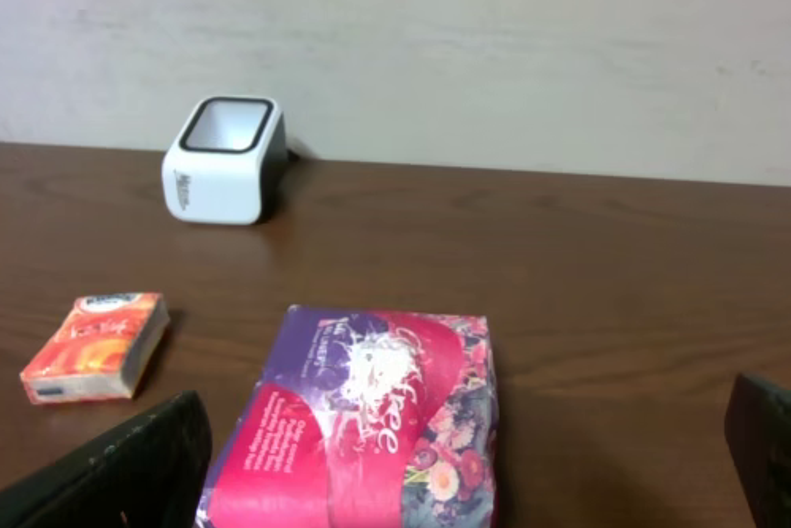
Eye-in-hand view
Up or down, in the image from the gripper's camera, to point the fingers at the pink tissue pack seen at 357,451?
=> down
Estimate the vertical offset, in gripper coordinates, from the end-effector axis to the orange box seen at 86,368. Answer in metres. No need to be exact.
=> 0.11 down
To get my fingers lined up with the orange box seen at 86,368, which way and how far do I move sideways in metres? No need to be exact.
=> 0.20 left
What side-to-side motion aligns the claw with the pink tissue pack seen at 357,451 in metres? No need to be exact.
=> 0.04 left
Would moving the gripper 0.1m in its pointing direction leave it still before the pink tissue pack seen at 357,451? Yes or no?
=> No.
